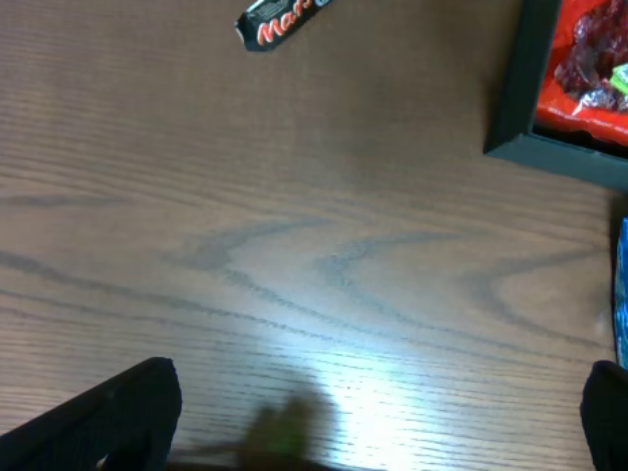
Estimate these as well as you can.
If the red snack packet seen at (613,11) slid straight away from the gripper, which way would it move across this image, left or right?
Right.
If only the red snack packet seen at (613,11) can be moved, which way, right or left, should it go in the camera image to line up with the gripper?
Left.
